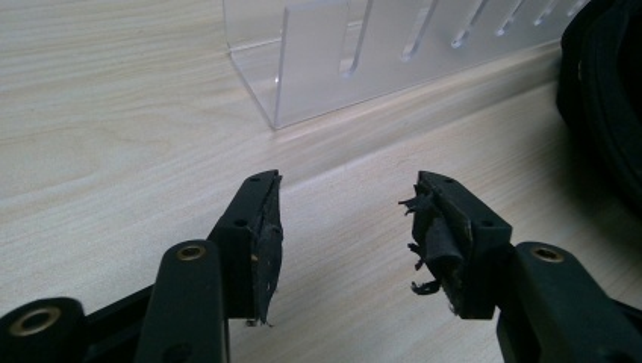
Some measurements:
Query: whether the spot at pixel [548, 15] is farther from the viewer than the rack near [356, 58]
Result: Yes
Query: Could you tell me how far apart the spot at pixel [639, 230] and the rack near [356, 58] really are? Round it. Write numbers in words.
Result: Seven inches
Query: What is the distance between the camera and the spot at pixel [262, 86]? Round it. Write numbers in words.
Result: Seven inches
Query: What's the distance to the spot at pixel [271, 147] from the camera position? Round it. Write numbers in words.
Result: Seven inches
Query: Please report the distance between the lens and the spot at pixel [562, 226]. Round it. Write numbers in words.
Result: Seven inches
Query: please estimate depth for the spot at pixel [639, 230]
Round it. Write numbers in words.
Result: Seven inches
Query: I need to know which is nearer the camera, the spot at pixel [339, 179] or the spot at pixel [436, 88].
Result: The spot at pixel [339, 179]
